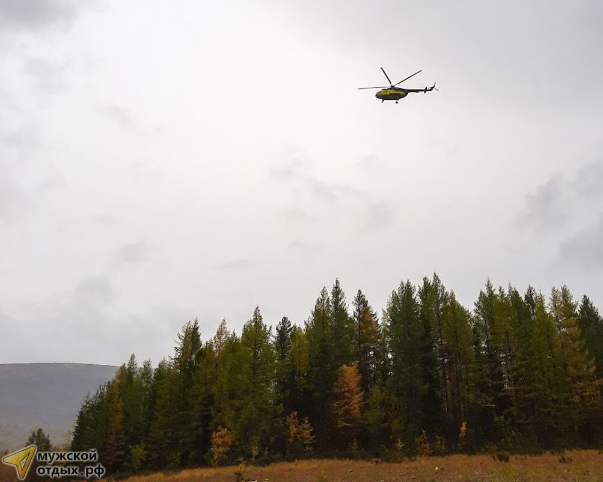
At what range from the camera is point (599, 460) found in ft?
95.9

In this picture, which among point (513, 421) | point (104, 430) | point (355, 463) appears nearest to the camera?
point (355, 463)

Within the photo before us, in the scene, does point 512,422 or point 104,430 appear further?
point 104,430

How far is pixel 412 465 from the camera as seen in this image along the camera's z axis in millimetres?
31250

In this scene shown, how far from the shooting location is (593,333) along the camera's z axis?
48.1 m

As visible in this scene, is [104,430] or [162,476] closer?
[162,476]

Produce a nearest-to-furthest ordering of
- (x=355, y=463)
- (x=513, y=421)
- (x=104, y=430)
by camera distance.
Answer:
1. (x=355, y=463)
2. (x=513, y=421)
3. (x=104, y=430)

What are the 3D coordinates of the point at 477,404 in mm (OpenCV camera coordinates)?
(16931, 15800, 40812)

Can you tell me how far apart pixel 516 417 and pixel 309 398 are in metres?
20.4

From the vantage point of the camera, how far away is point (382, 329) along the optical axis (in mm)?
50469

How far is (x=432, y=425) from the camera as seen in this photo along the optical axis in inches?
1594

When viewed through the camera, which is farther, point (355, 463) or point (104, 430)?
point (104, 430)

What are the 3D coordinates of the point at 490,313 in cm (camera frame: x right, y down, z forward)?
(1991, 764, 4462)

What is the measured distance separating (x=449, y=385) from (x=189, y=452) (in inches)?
1140

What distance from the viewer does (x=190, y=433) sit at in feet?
146

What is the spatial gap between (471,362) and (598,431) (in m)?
12.2

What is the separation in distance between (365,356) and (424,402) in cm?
919

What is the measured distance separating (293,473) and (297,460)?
670 cm

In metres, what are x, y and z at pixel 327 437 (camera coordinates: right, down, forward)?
(2.59, 19.70, 42.34)

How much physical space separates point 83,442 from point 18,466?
24253mm

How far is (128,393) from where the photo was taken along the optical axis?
54.6m

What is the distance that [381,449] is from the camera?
1539 inches

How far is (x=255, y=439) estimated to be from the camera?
39.9 metres
